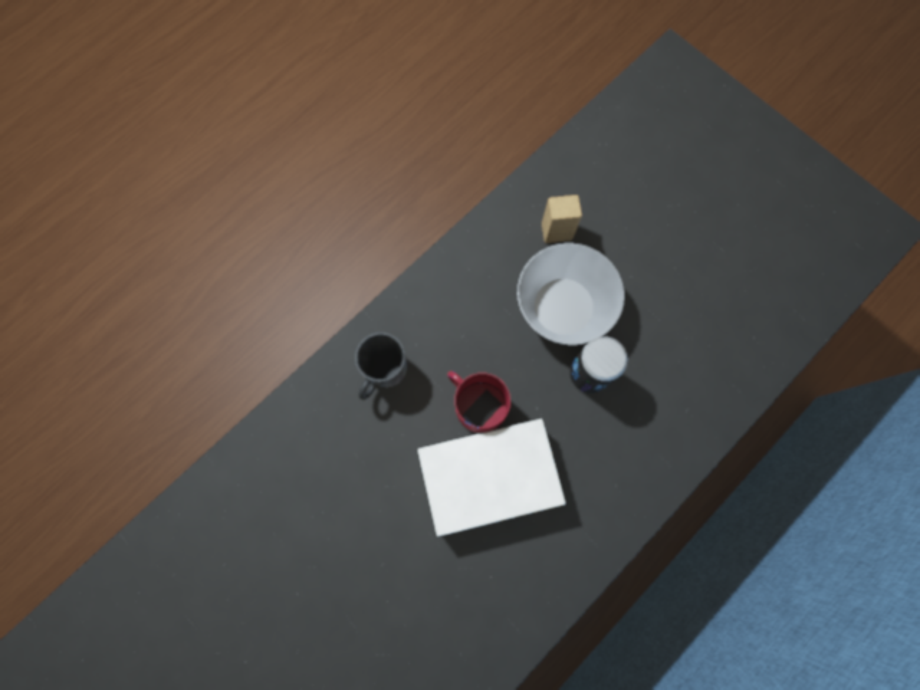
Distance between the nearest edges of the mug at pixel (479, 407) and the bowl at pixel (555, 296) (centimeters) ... 10 centimetres
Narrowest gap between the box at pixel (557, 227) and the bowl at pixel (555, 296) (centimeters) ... 4 centimetres
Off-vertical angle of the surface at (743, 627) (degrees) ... 0 deg
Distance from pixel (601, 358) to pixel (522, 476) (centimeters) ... 21 centimetres
